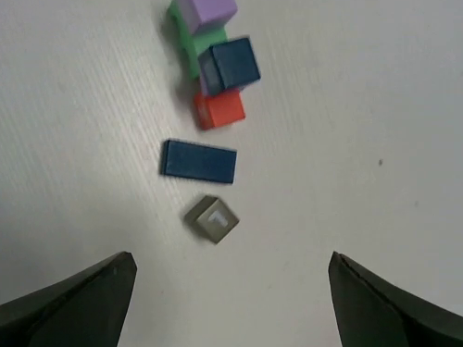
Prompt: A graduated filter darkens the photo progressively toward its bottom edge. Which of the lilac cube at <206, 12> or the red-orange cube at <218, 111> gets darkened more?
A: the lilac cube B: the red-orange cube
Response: B

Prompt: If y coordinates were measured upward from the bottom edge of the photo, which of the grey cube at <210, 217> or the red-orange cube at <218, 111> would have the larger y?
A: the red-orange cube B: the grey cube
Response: A

